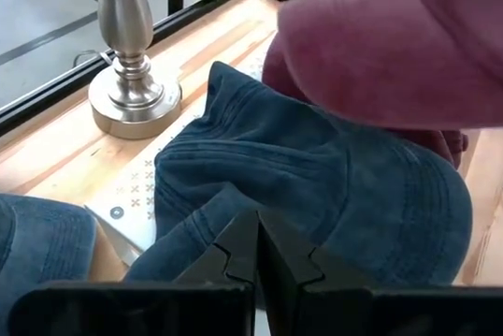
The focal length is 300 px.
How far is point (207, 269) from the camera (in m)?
0.063
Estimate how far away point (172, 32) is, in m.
0.574
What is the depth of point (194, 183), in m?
0.207
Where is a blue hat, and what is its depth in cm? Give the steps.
Position in the image: (364, 190)
Edges: (156, 171), (460, 177)
Apparent span = sqrt((460 - 156)^2 + (177 - 171)^2) = 304 px
True span: about 21.1 cm
Depth = focal length * true span / apparent span = 300 * 21.1 / 304 = 20.8 cm
